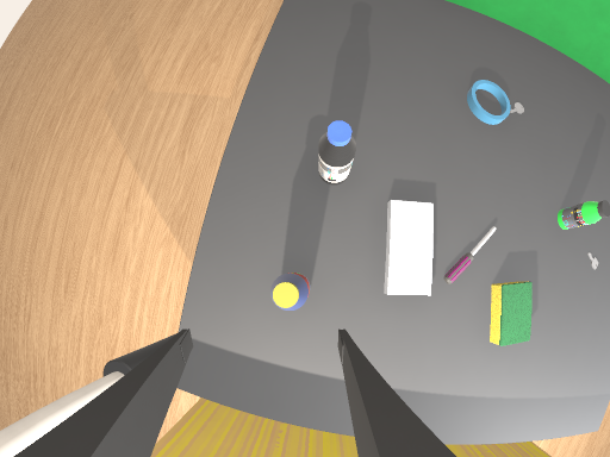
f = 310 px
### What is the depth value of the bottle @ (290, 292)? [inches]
13.6 inches.

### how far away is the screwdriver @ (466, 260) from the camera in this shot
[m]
0.466 meters.

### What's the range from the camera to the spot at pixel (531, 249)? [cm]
47.7 centimeters.

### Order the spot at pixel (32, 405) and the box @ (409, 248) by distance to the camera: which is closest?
The box @ (409, 248).

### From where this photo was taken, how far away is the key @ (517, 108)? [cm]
51.2 centimeters.

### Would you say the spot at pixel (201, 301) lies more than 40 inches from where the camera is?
No.

